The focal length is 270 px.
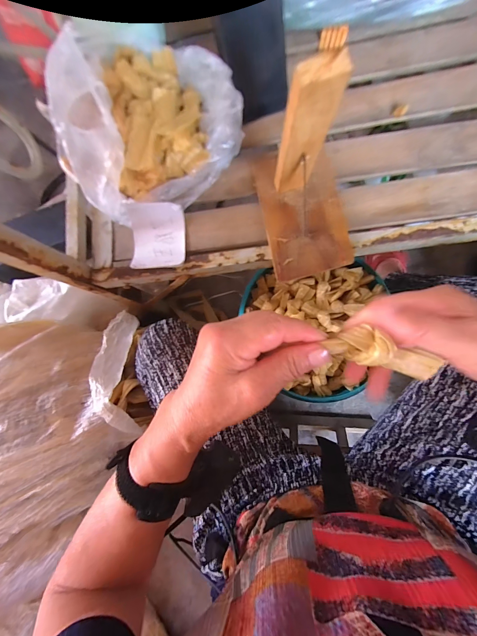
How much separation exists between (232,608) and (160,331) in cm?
30.0

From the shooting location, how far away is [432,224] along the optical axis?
0.358 meters

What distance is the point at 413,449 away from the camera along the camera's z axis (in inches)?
13.28

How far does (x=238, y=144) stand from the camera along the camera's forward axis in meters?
0.380

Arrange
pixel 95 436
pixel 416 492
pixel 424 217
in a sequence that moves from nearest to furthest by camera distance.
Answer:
1. pixel 416 492
2. pixel 424 217
3. pixel 95 436

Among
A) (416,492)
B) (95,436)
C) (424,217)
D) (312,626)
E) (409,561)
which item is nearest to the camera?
(312,626)

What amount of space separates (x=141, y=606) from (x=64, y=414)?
0.266 metres

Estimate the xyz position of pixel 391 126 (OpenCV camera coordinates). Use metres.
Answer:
(0.282, -0.353, 0.503)

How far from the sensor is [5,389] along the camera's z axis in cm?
40.2

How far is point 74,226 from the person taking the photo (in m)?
0.403

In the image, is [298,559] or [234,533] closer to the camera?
[298,559]

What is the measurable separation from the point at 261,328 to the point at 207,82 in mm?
373

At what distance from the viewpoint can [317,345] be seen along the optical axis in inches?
7.73

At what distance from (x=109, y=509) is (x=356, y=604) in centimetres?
18.8

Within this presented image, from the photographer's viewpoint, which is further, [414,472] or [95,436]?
[95,436]

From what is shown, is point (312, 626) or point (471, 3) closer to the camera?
point (312, 626)

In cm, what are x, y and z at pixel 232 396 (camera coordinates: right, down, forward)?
(-0.4, 5.2, 17.9)

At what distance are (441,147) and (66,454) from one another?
665 mm

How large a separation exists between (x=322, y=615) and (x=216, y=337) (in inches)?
7.86

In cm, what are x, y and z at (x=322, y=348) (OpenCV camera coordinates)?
(6.0, 2.2, 19.6)

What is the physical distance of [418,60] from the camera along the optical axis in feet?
1.285

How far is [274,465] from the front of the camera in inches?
14.74

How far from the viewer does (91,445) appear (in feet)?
1.313
